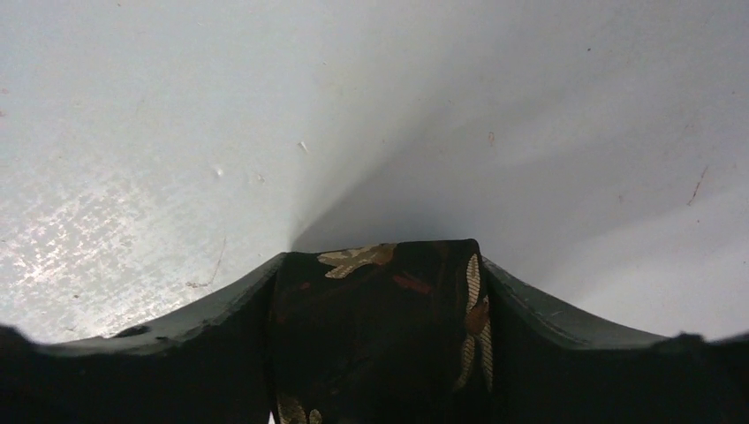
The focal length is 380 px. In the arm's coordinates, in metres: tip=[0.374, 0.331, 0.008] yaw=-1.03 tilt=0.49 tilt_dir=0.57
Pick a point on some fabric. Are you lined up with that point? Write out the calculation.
Fabric: pixel (381, 326)
Spot straight below the gripper: (375, 258)
Error right in the image ≈ 0.003 m
Error up in the image ≈ 0.007 m (measured in the arm's xy plane; from this camera angle, the point appears below the landing spot)
Image right, in the arm's axes = (cos(yaw), sin(yaw)) = (cos(-1.03), sin(-1.03)) = (0.515, -0.857)
Image up, in the arm's axes = (-sin(yaw), cos(yaw)) = (0.857, 0.515)
Move = error right × image right + error up × image up = 0.003 × (0.515, -0.857) + 0.007 × (0.857, 0.515) = (0.008, 0.001) m
New position = tip + move = (0.374, 0.331) + (0.008, 0.001) = (0.382, 0.332) m
Length of the move = √(0.008² + 0.001²) = 0.008 m
Lined up (within 0.02 m)? 0.008 < 0.02, so yes
